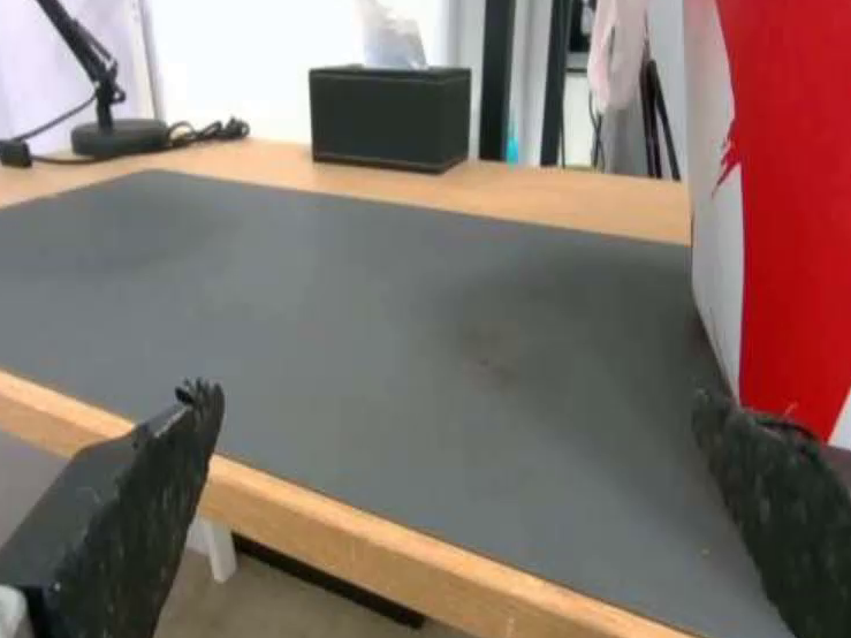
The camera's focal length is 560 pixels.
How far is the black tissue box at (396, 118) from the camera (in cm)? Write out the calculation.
True size ≈ 22.5 cm
Edges: (311, 117), (469, 120)
Size in pixels = √((469 - 311)² + (120 - 117)²) = 158 px
Distance from the camera = focal length · true size / size in pixels = 560 · 22.5 / 158 = 79.7 cm
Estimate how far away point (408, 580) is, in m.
0.250
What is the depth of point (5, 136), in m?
1.149
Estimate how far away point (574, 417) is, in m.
0.311
